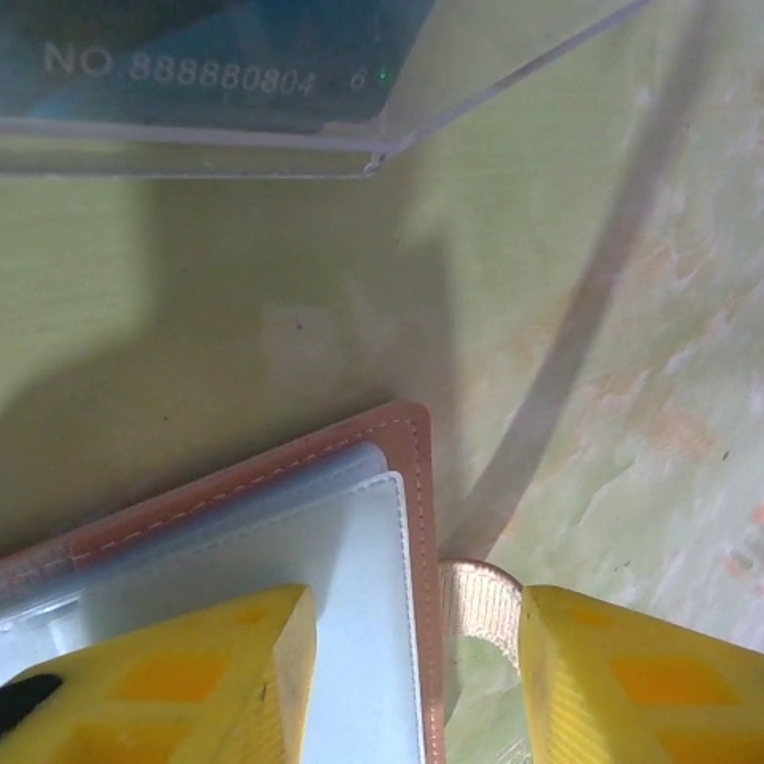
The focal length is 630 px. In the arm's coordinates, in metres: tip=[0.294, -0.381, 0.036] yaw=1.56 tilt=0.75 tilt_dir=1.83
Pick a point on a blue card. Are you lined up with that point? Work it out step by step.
Blue card: pixel (140, 54)
Going straight down, the gripper lands at: (370, 544)
Offset right in the image ≈ -0.031 m
Offset up in the image ≈ 0.069 m
Image right, in the arm's axes = (cos(yaw), sin(yaw)) = (cos(1.56), sin(1.56)) = (0.011, 1.000)
Image up, in the arm's axes = (-sin(yaw), cos(yaw)) = (-1.000, 0.011)
Move = offset right · image right + offset up · image up = -0.031 · (0.011, 1.000) + 0.069 · (-1.000, 0.011) = (-0.069, -0.030) m
Target = tip + move = (0.294, -0.381) + (-0.069, -0.030) = (0.225, -0.411) m
Length of the move = √((-0.069)² + (-0.030)²) = 0.075 m
Lined up (within 0.02 m)? 0.075 ≥ 0.02, so no
